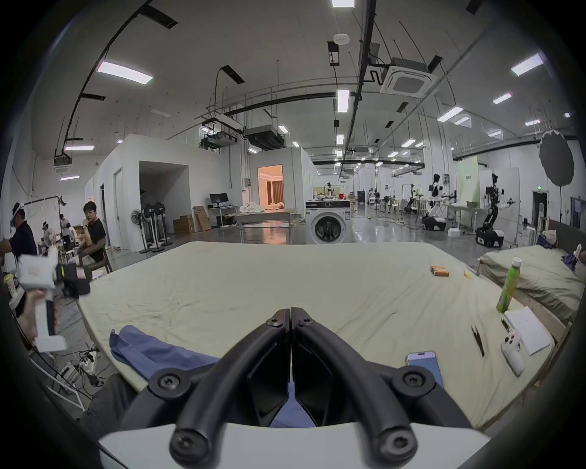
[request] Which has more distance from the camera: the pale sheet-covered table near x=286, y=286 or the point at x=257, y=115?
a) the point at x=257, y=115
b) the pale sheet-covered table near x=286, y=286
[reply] a
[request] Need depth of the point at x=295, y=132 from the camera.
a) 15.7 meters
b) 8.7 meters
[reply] b
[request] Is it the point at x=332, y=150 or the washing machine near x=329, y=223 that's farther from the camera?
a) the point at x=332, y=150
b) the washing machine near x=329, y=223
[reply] a
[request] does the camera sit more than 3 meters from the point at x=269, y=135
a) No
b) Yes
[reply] b
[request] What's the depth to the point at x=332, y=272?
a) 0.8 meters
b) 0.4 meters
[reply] a
